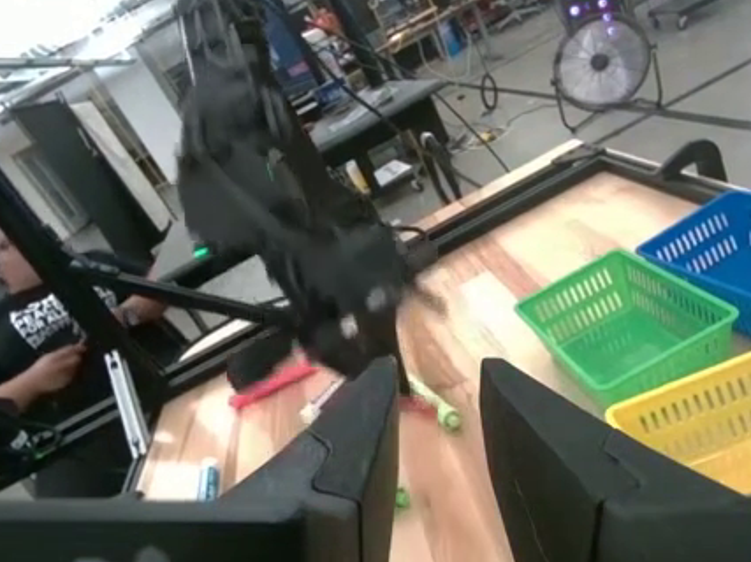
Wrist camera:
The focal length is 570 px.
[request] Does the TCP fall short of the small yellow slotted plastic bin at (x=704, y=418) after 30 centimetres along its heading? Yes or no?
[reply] No.
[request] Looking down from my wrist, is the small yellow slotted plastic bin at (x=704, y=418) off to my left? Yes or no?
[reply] No.
